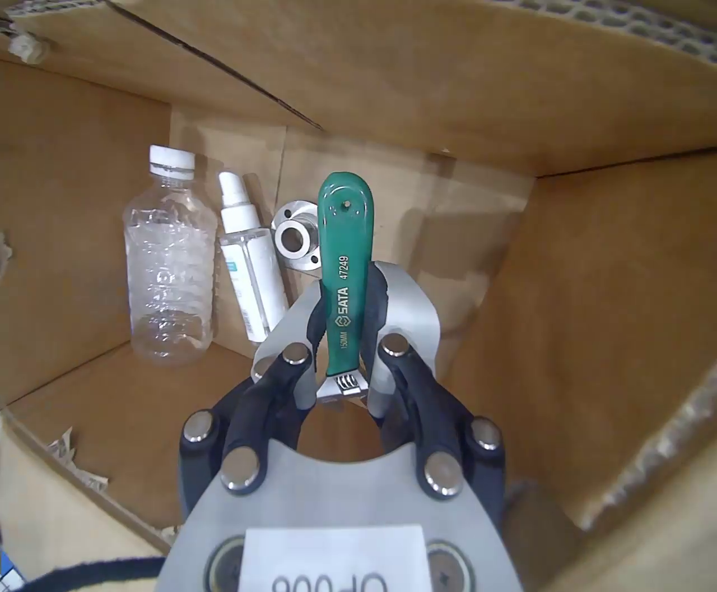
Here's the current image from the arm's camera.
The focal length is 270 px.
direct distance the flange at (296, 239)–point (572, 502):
204 millimeters
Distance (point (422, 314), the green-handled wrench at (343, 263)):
37 millimeters
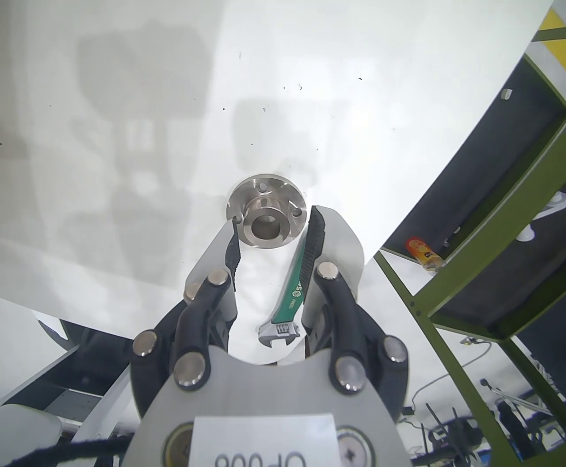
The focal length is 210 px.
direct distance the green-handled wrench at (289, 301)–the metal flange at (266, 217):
91 millimeters
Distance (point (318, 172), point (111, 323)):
260 millimeters
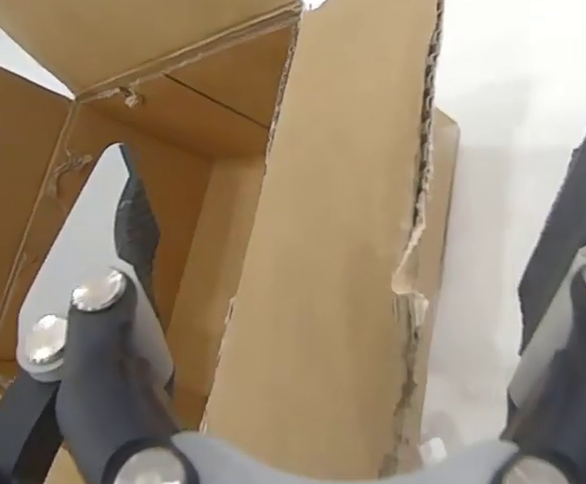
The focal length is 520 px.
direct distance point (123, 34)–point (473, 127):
251 millimeters
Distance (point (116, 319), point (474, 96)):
318 millimeters
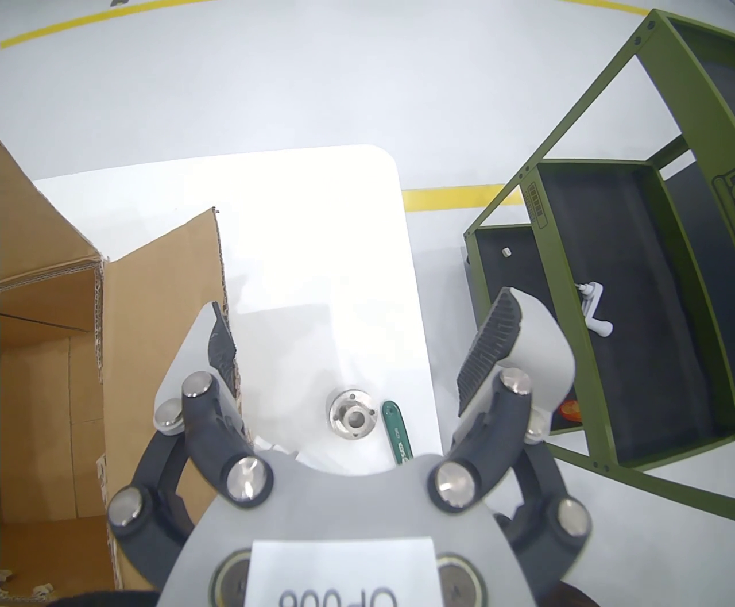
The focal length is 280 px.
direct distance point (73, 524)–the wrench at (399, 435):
385 millimeters
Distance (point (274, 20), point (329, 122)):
765 millimeters
